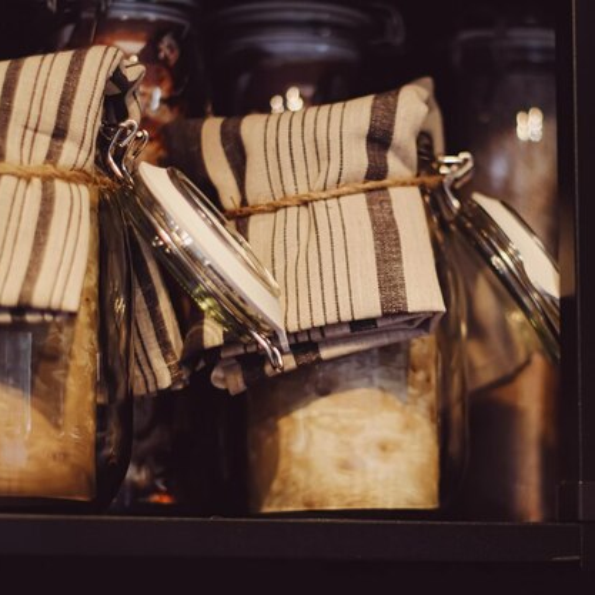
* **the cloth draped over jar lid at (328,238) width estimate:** 13 centimetres
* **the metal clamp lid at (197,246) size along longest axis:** 13 centimetres
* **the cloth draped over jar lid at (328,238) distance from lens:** 109 centimetres
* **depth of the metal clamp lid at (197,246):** 102 centimetres
